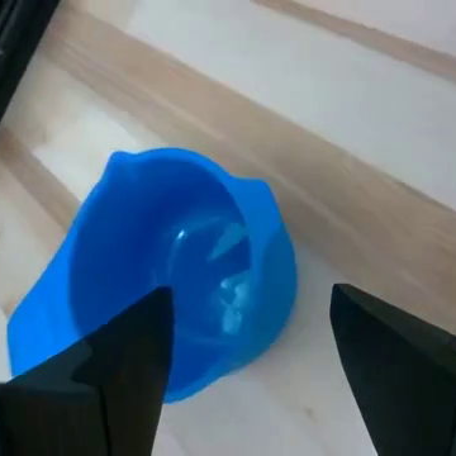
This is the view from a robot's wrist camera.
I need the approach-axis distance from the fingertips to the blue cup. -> about 6.6cm
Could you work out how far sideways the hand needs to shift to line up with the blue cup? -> left by 2.4cm
